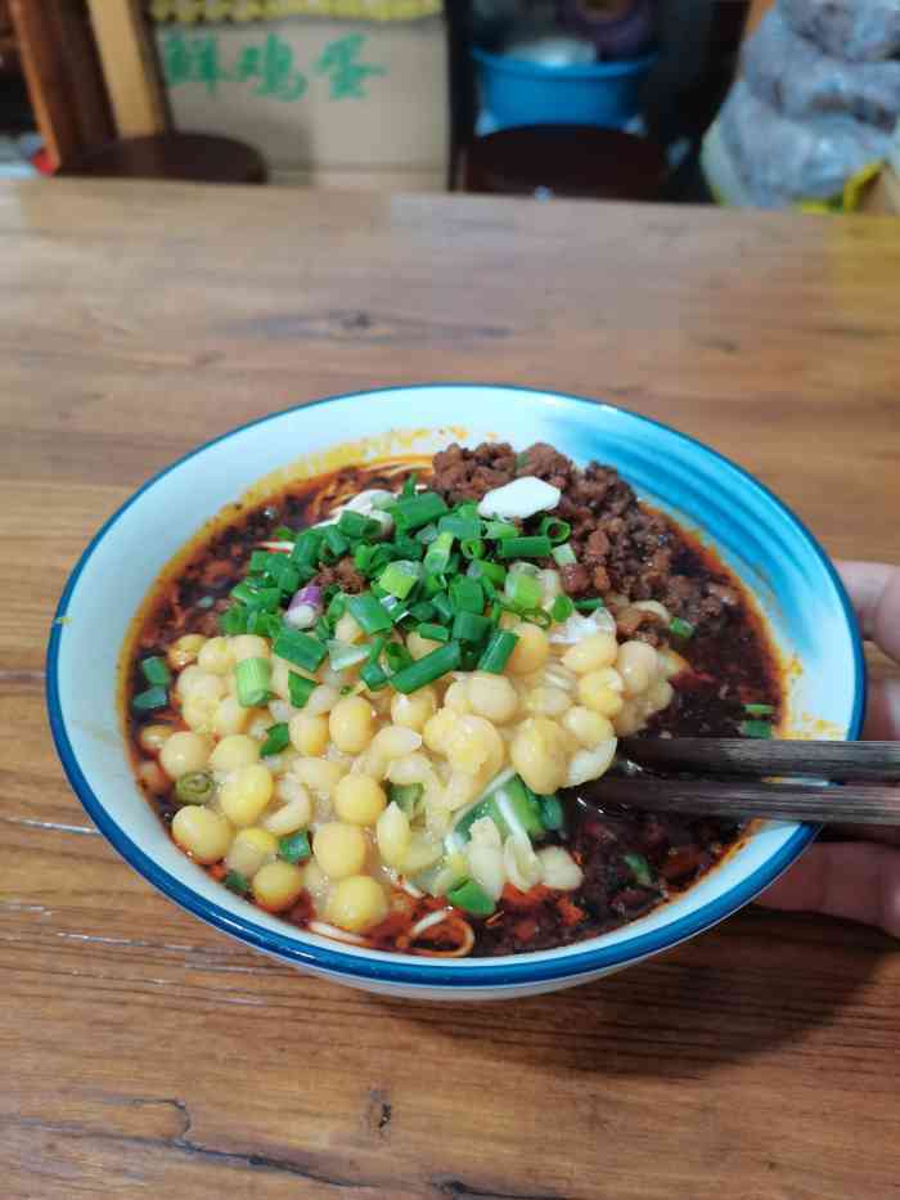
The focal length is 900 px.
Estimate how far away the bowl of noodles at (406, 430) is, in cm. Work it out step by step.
Endpoints: (46, 692), (865, 692)
Physical size ~ 21.2 cm
Apparent size = 865 - 46 = 819 px
Distance from the camera = focal length * physical size / apparent size = 900 * 21.2 / 819 = 23.3 cm
